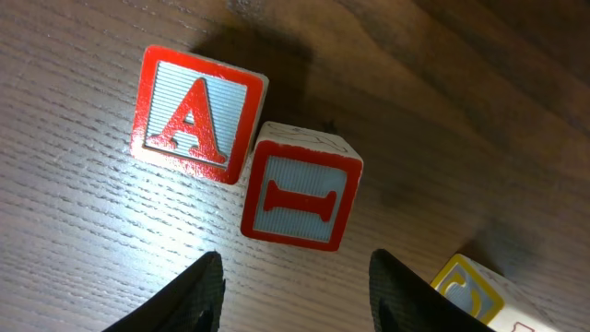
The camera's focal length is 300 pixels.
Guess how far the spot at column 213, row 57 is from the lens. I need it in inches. 3.9
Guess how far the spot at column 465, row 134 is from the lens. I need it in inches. 4.4
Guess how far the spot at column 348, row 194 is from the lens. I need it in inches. 3.3
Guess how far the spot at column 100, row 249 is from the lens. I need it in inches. 4.7
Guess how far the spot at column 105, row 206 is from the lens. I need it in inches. 4.5
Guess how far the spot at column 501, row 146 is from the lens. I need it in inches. 4.5
